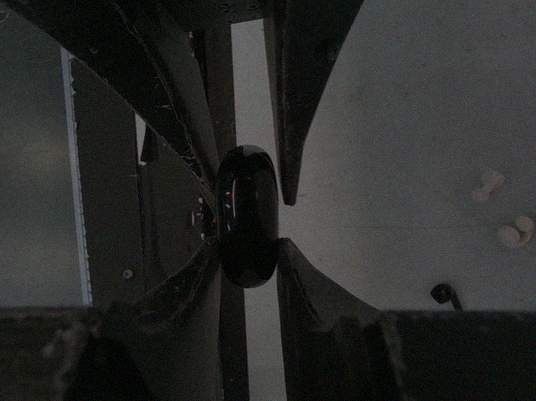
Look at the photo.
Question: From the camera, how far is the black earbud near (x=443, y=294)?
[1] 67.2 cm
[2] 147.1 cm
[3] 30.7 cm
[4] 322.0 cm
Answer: 3

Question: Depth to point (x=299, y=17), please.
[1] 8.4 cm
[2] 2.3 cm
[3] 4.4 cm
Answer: 1

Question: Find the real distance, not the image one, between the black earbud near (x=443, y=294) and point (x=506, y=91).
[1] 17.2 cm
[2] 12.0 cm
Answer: 1

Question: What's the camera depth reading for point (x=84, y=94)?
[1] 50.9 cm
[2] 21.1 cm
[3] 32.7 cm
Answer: 3

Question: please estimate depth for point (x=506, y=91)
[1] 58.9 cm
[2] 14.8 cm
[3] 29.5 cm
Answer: 3

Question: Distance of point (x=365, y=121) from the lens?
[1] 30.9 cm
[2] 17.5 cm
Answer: 1

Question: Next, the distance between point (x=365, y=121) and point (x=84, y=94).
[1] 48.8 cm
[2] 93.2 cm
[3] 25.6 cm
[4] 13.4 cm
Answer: 3

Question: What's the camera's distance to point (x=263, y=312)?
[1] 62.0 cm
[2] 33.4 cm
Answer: 2

